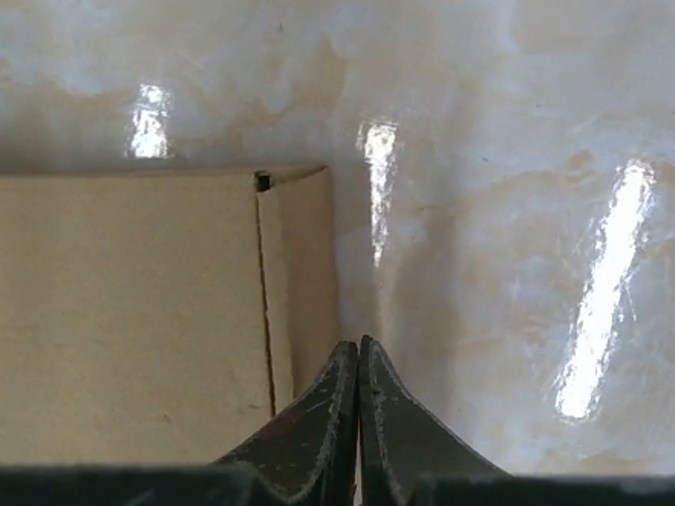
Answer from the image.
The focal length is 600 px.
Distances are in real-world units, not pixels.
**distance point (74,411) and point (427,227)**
About 110 millimeters.

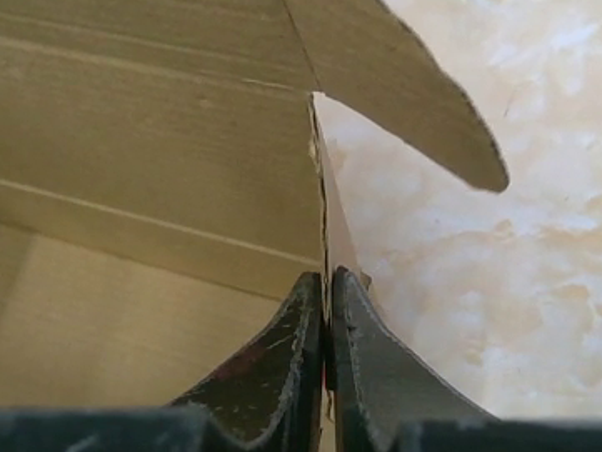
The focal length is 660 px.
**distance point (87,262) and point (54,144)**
About 101 millimeters.

